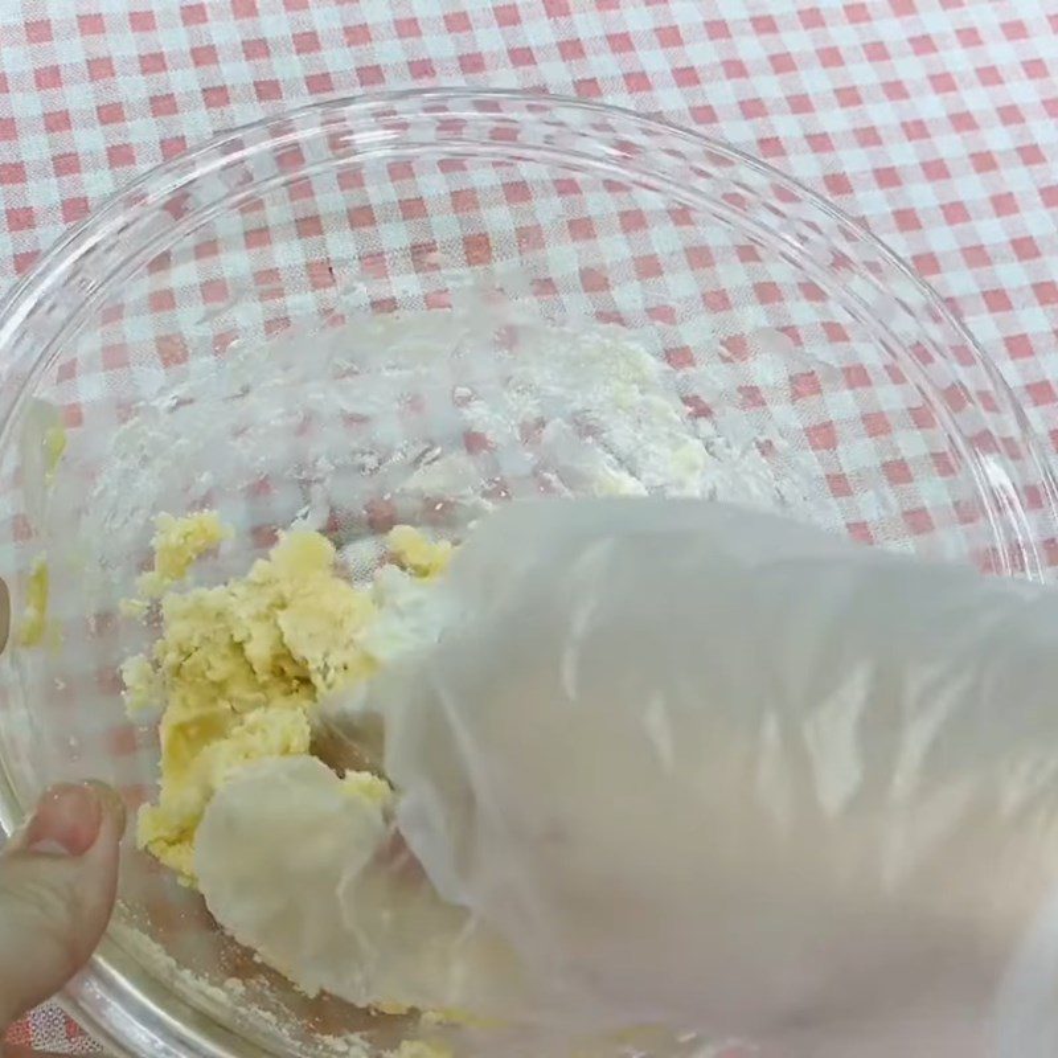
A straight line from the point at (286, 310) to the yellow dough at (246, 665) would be 79 mm long.
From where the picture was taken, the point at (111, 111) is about 478 mm away.
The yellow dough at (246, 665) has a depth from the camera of 403 mm.
